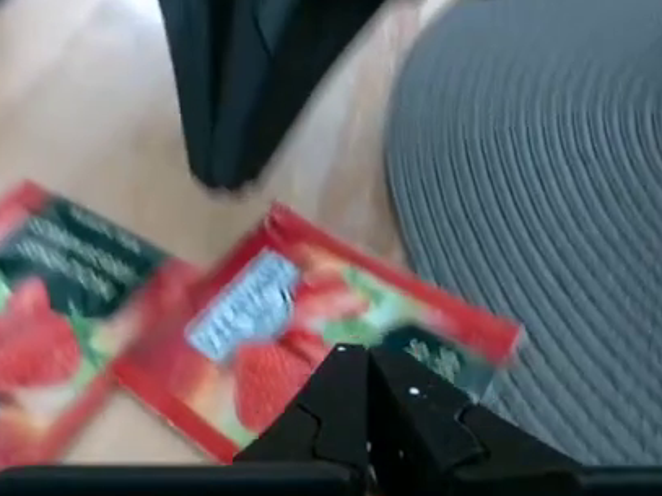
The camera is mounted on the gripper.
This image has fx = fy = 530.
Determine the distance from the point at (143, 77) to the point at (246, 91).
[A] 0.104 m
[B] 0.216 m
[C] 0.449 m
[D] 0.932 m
A
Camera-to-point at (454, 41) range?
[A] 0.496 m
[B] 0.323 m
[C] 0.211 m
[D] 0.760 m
C
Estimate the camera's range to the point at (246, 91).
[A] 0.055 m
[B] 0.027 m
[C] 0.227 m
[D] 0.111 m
D
